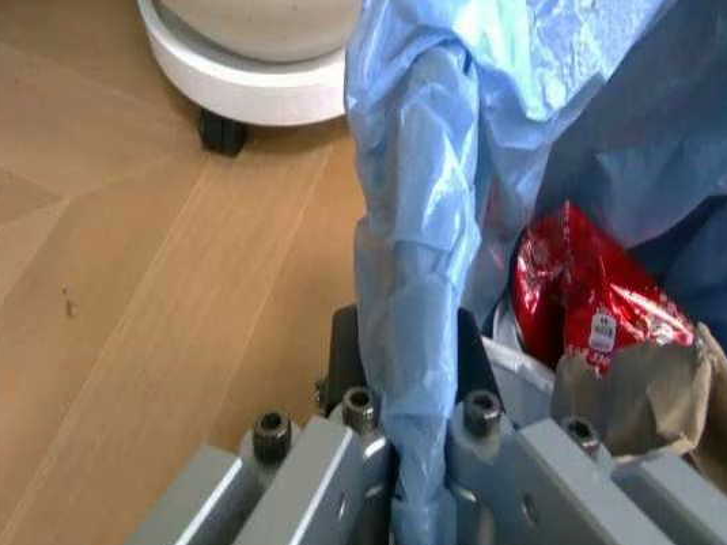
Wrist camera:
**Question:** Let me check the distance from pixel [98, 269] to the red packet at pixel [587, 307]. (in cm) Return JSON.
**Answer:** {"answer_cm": 51.2}

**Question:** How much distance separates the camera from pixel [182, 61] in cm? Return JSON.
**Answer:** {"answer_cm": 49.5}

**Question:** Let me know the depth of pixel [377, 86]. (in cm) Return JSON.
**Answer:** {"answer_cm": 10.6}

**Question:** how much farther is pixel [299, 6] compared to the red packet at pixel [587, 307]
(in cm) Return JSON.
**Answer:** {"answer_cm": 22.1}

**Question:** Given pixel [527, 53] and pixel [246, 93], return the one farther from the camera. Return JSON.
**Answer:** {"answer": "pixel [246, 93]"}

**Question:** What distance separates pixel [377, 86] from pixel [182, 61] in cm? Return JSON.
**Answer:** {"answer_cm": 46.3}

